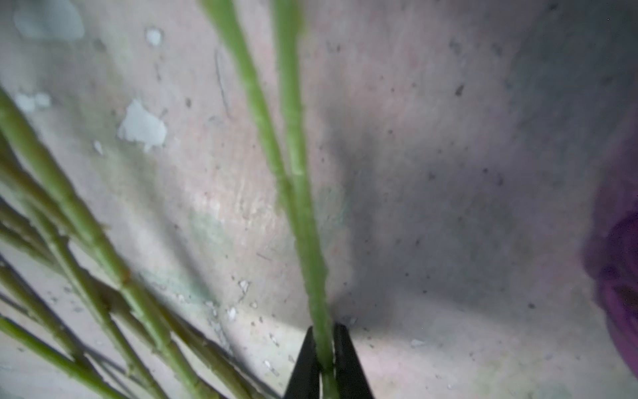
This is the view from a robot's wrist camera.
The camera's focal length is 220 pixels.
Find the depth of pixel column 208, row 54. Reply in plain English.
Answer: Its depth is about 2.5 inches.
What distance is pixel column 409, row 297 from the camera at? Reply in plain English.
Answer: Maybe 3.5 inches.
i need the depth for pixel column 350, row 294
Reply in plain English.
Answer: 3.5 inches or so.
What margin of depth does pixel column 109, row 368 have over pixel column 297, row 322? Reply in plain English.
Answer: That's about 0.8 inches.
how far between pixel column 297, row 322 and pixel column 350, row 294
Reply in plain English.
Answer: Approximately 1.1 inches.
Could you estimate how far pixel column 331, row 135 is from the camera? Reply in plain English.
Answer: It's about 2.7 inches away.
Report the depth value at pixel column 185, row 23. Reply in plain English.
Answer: Depth: 2.4 inches.
